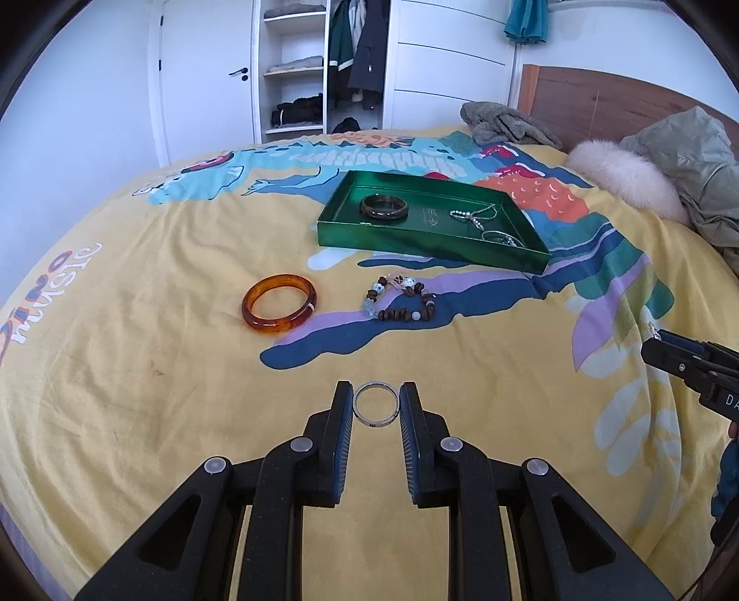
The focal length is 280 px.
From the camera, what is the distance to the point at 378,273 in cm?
30.2

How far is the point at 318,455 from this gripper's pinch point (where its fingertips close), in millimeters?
57

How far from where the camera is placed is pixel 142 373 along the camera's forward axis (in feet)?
0.635

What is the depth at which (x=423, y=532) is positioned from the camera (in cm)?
13.6

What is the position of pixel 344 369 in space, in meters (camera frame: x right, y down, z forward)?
(-0.025, 0.043, 0.224)

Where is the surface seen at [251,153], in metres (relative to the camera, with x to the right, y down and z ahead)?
(-0.396, -0.511, 0.732)

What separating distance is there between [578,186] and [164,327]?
28.96 inches

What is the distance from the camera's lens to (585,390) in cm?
20.3

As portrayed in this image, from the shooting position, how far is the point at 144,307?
0.251 m

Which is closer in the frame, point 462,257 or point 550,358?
point 550,358

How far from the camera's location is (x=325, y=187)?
478 millimetres

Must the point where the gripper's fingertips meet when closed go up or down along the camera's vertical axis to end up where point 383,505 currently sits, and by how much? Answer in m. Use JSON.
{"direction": "down", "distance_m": 0.084}

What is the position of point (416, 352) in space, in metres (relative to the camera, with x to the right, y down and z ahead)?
(0.034, 0.032, 0.236)

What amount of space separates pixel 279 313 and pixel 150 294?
18.4 centimetres

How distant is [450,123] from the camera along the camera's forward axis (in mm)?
1328

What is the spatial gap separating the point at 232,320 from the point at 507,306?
286 millimetres

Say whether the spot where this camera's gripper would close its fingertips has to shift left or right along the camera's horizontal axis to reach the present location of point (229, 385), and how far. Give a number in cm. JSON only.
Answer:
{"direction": "left", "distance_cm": 11.9}

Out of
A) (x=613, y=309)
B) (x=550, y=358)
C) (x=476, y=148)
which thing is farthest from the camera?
(x=476, y=148)

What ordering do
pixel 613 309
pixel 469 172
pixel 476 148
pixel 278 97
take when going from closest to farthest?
pixel 613 309 → pixel 469 172 → pixel 476 148 → pixel 278 97

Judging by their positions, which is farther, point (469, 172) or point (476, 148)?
point (476, 148)

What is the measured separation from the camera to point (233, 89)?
1414 millimetres

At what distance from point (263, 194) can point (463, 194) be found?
1.206 ft

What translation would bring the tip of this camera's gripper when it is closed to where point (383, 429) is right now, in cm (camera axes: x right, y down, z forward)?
(0.5, 4.5, 5.9)

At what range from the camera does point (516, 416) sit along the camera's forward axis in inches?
7.58

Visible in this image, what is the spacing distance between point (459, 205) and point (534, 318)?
0.279 metres

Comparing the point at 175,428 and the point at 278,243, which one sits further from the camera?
the point at 278,243
